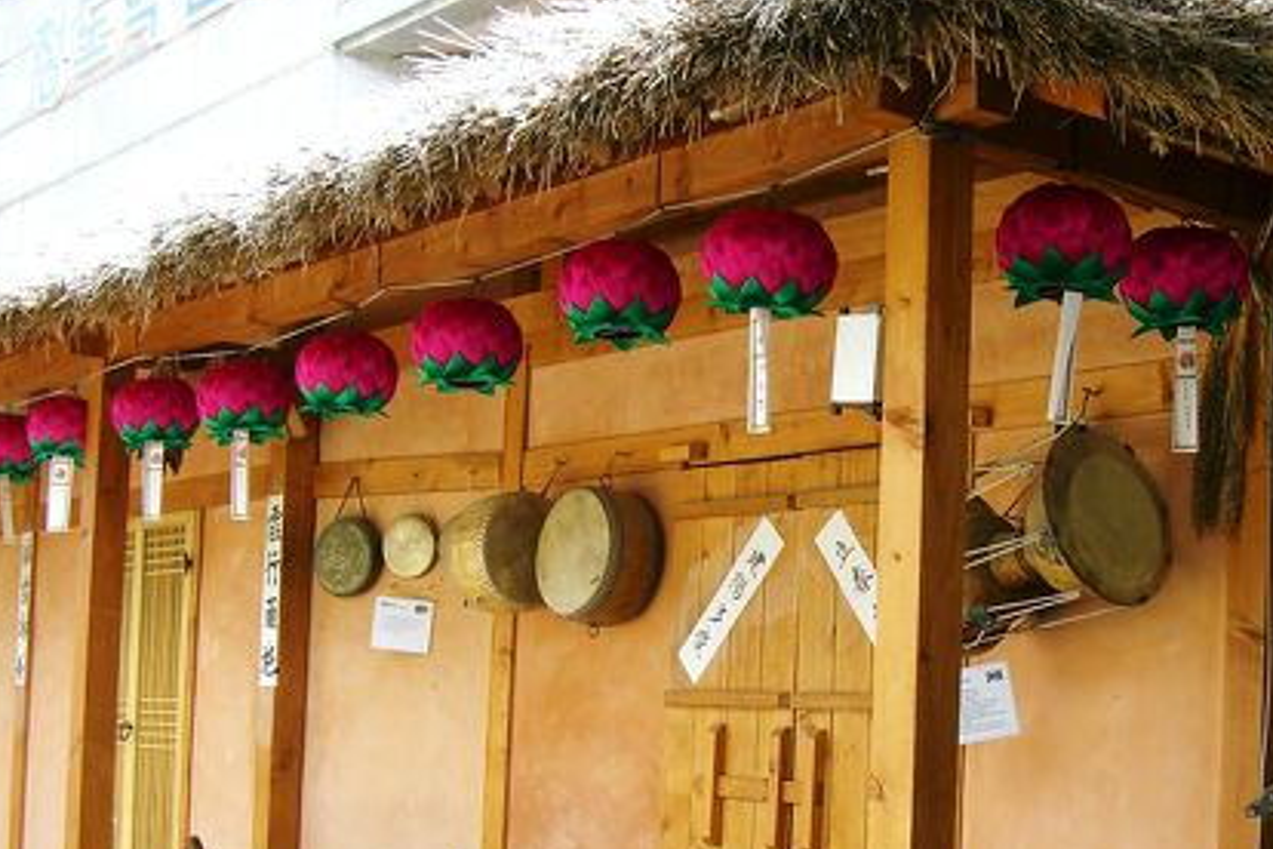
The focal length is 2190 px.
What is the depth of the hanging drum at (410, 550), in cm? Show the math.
Endpoints: (410, 512), (410, 580)
True span: about 24.5 cm
Span in the image = 580 - 512 = 68 px
Distance = focal length * true span / span in the image = 2190 * 24.5 / 68 = 789.0 cm
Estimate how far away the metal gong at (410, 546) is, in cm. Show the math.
Endpoints: (410, 512), (410, 580)
True span: about 24.7 cm
Span in the image = 580 - 512 = 68 px
Distance = focal length * true span / span in the image = 2190 * 24.7 / 68 = 795.5 cm
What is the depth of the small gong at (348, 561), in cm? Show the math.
Endpoints: (348, 514), (348, 598)
True span: about 30.1 cm
Span in the image = 598 - 514 = 84 px
Distance = focal length * true span / span in the image = 2190 * 30.1 / 84 = 784.8 cm
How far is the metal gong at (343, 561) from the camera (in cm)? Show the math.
Endpoints: (348, 514), (348, 598)
True span: about 30.1 cm
Span in the image = 598 - 514 = 84 px
Distance = focal length * true span / span in the image = 2190 * 30.1 / 84 = 784.8 cm
